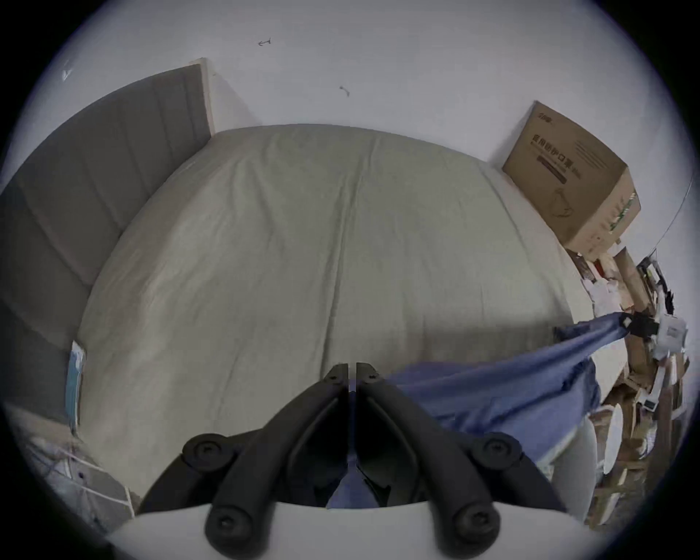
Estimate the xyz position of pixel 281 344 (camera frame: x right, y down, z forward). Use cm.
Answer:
(-8.5, 7.8, 23.9)

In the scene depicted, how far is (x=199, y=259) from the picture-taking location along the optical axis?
0.941ft

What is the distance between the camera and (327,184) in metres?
0.436

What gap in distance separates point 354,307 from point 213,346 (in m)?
0.196

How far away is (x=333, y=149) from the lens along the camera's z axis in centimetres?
55.2

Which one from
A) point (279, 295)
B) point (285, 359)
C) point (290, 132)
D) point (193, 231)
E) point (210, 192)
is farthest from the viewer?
point (290, 132)

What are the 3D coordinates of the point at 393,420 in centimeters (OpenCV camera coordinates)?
(1.5, 4.9, 6.2)

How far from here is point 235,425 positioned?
0.577 feet

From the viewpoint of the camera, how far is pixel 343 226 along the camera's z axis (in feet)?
1.195

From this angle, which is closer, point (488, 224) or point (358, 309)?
point (358, 309)

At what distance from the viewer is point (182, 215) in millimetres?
337

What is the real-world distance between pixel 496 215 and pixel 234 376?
719 millimetres

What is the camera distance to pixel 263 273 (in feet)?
0.950

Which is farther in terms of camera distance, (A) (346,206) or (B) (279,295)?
(A) (346,206)

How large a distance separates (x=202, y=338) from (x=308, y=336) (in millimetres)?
145

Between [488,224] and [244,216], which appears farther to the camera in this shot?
[488,224]

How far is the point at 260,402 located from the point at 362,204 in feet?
1.267

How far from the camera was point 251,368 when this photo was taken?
0.217 metres

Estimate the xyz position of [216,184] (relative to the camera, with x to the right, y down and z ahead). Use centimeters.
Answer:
(-32.9, -23.7, 40.3)

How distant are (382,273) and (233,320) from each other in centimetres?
22.7

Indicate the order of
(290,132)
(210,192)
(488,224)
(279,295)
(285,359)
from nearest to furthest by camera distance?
(285,359) → (279,295) → (210,192) → (488,224) → (290,132)

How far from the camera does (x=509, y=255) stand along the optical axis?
405 mm

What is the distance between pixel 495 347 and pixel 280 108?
1.055m
